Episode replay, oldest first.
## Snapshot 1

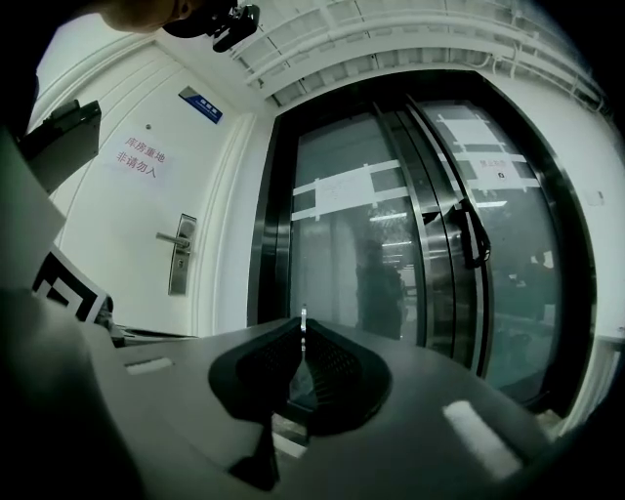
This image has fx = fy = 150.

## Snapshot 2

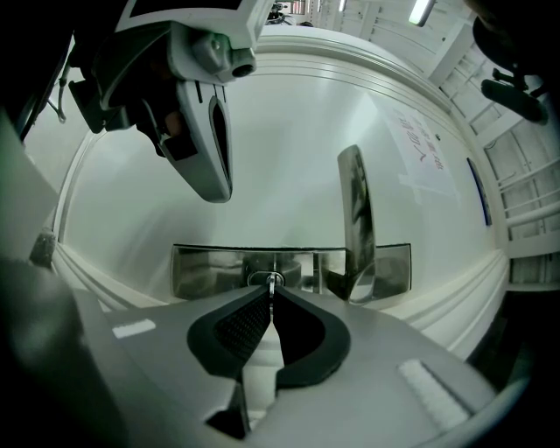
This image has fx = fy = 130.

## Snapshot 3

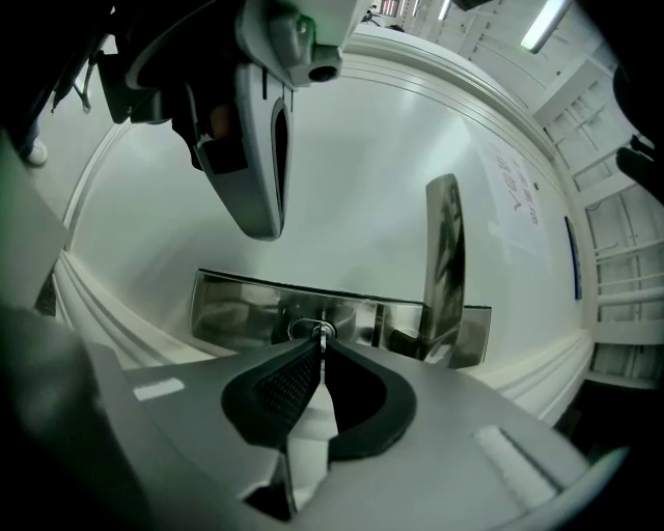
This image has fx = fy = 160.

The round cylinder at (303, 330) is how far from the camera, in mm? 119 millimeters
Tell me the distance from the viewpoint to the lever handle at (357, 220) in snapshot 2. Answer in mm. 91 millimeters
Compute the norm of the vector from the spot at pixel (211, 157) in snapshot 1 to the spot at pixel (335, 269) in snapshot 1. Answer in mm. 844 millimeters
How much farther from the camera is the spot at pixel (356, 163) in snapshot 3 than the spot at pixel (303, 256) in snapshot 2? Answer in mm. 29 millimeters
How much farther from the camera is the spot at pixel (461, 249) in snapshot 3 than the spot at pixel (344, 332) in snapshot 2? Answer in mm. 23 millimeters
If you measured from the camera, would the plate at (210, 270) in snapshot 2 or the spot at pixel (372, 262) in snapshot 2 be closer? the spot at pixel (372, 262) in snapshot 2
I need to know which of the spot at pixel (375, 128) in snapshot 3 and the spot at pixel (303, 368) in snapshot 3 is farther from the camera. the spot at pixel (375, 128) in snapshot 3
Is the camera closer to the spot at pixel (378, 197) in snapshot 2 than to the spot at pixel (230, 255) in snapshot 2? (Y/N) N
